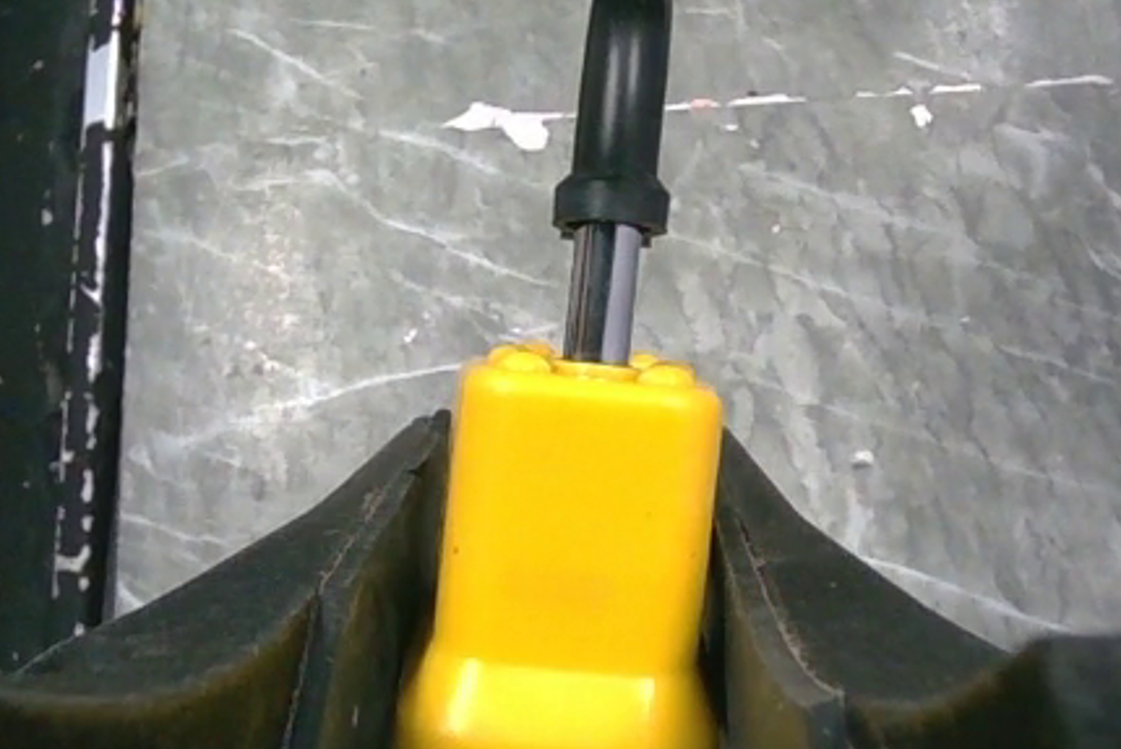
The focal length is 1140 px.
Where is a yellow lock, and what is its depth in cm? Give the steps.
Pixel: (556, 692)
Edges: (441, 560), (704, 585)
Apparent span = √((704 − 441)² + (585 − 560)²) = 264 px
Real span ≈ 2.2 cm
Distance = focal length × real span ÷ apparent span = 1140 × 2.2 ÷ 264 = 9.5 cm
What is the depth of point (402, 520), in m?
0.111
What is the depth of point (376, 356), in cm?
34.9
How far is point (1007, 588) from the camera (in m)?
0.326
